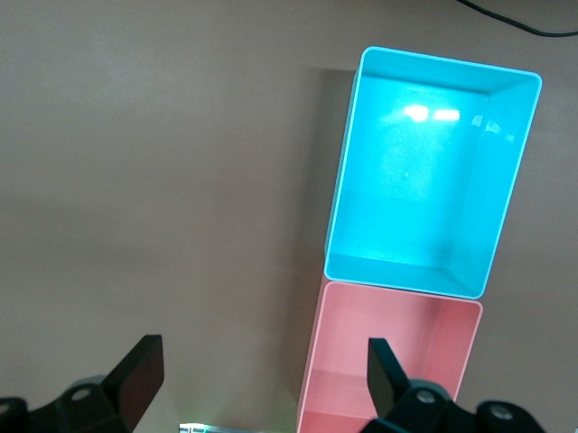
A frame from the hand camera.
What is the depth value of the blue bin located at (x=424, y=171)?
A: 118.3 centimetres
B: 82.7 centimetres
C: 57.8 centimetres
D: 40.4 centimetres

C

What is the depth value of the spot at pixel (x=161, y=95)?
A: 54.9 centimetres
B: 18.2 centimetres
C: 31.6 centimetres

A

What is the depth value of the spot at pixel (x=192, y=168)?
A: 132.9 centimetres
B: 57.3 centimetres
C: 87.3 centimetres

B

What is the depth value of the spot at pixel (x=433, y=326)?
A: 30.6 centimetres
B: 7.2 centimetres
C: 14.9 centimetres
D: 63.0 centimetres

D

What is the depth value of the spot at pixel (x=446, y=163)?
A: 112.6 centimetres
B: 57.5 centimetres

B

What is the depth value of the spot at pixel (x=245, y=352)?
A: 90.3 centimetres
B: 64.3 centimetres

B

